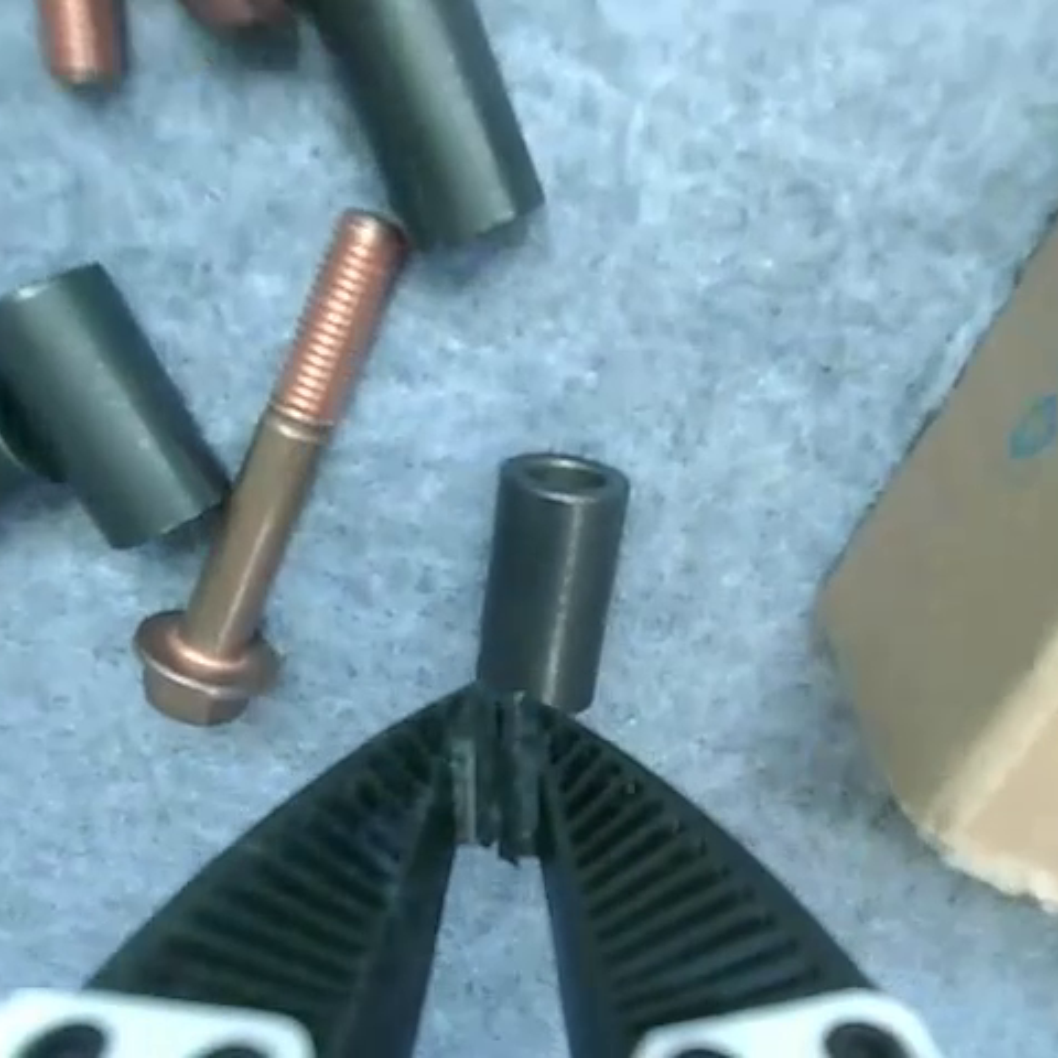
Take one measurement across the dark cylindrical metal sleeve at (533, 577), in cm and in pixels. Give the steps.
Real span ≈ 1.7 cm
Edge pixels: (489, 571), (611, 590)
Span in the image = √((611 - 489)² + (590 - 571)²) = 123 px
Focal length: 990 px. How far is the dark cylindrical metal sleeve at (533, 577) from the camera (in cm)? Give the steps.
Distance from the camera = focal length · real span / span in the image = 990 · 1.7 / 123 = 13.7 cm
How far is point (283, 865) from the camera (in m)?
0.093
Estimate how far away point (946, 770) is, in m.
0.100
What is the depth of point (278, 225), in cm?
13.1
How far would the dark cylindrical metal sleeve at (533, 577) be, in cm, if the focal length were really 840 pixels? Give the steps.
Distance from the camera = focal length · real span / span in the image = 840 · 1.7 / 123 = 11.6 cm
